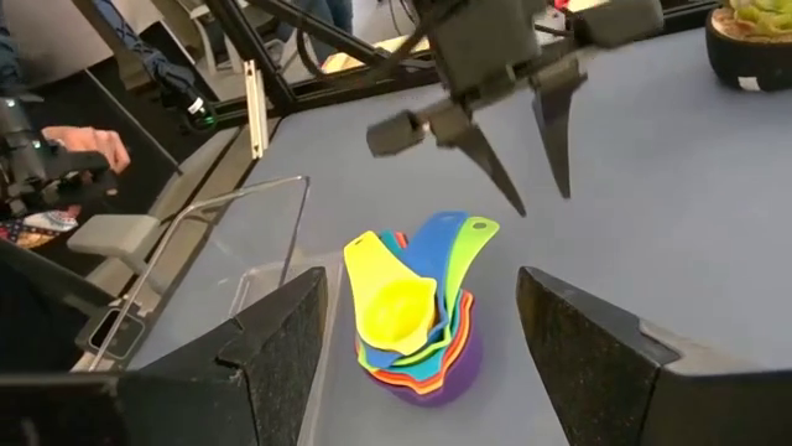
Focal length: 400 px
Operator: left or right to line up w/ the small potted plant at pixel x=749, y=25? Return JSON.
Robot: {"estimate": "right"}
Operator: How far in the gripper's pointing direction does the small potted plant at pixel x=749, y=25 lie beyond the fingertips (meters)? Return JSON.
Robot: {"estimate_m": 0.267}
